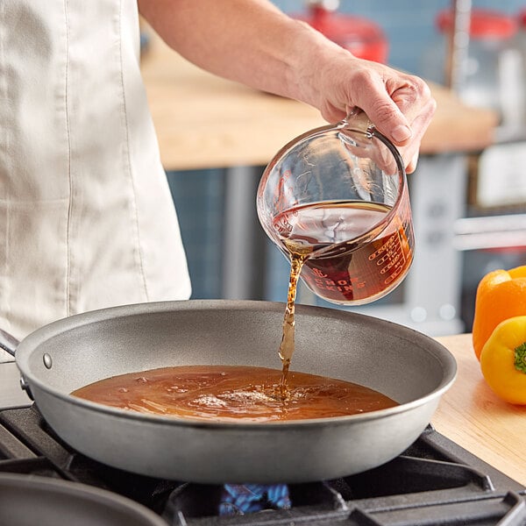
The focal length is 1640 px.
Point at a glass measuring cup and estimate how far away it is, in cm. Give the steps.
Position in the image: (341, 210)
Opposite edges: (316, 128), (367, 302)
Size in pixels = sqrt((367 - 316)^2 + (302 - 128)^2) = 181 px
Physical size ≈ 11.0 cm
Depth = focal length * physical size / size in pixels = 1640 * 11.0 / 181 = 99.7 cm
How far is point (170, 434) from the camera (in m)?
0.799
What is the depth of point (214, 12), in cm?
119.6
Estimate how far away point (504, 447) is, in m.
0.931
